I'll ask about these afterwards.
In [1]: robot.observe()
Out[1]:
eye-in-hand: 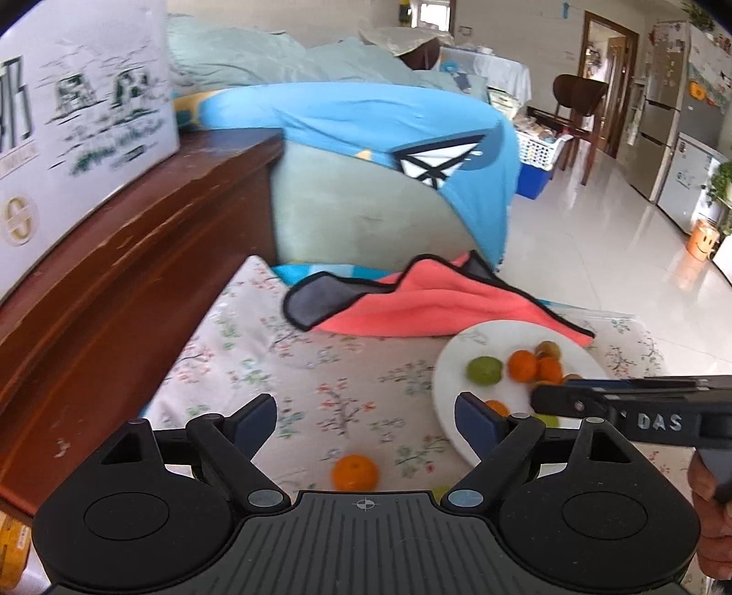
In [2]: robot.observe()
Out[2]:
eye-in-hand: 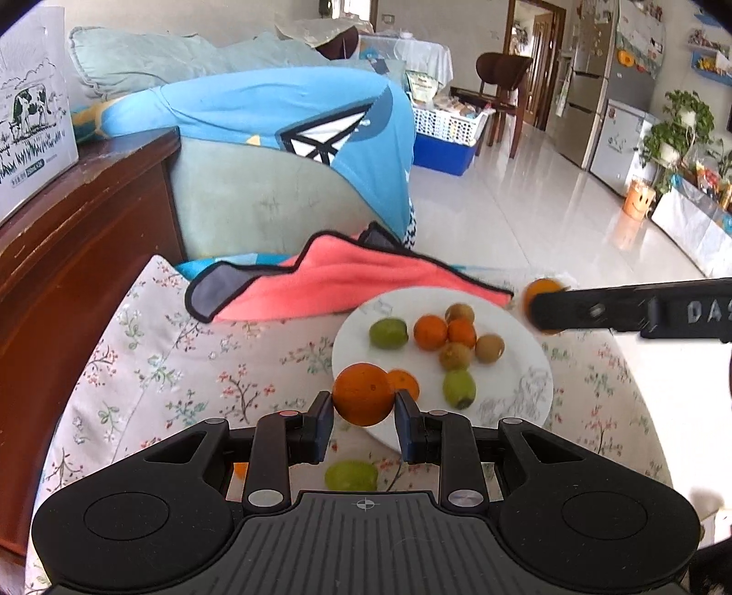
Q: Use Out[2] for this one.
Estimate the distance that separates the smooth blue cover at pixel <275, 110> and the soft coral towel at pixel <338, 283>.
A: Looks like 8.4 in.
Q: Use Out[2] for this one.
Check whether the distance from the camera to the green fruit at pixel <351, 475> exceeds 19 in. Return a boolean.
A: False
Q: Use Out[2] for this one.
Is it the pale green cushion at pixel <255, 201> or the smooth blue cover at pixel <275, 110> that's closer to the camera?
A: The smooth blue cover is nearer.
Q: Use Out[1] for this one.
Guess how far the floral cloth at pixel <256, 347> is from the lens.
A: Looks like 13.2 in.
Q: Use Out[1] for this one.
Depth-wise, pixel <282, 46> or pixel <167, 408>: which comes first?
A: Should be pixel <167, 408>.
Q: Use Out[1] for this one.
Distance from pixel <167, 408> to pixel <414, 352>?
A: They're about 9.6 in apart.
